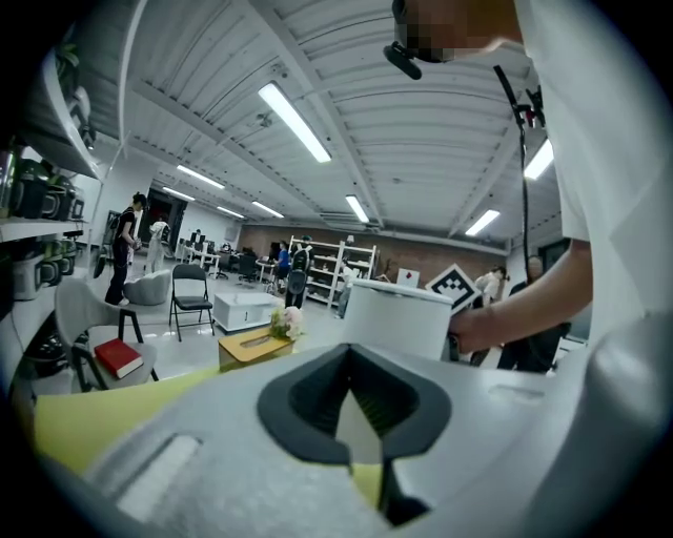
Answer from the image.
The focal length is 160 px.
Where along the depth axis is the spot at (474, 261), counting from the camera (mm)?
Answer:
Depth: 3606 mm.
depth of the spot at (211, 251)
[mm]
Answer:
Roughly 3861 mm from the viewpoint.
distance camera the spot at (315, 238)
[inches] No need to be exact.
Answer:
About 194 in from the camera.
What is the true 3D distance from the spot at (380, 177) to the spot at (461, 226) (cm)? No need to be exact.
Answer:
It's about 242 cm.
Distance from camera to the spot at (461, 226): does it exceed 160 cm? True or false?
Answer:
true
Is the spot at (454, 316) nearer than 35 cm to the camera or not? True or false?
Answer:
true
